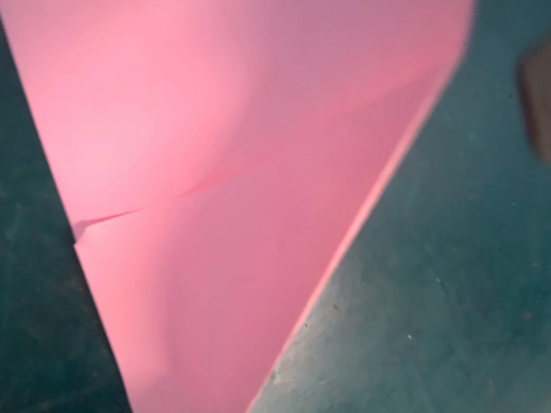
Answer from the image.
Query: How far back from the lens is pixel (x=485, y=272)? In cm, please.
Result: 15.6
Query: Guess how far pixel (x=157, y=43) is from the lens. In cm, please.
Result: 9.2
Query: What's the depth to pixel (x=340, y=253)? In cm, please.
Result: 12.4
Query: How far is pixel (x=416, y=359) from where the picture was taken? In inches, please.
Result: 5.6
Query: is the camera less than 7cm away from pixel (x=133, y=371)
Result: Nope.
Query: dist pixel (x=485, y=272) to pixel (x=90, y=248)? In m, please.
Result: 0.148
